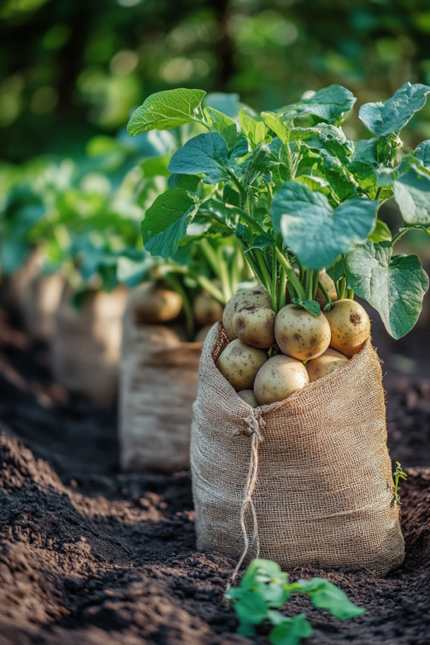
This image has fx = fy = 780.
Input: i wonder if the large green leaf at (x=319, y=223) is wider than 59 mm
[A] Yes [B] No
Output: A
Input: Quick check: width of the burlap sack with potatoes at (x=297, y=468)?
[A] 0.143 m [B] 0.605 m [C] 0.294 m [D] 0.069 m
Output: C
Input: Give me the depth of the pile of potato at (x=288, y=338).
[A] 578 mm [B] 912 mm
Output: B
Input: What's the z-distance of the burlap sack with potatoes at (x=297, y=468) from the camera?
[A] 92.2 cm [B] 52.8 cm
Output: A
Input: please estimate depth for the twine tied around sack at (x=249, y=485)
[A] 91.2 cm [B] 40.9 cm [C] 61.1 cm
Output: A
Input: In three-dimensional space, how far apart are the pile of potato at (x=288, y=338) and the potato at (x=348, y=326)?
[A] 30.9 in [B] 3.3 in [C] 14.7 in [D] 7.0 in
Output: B
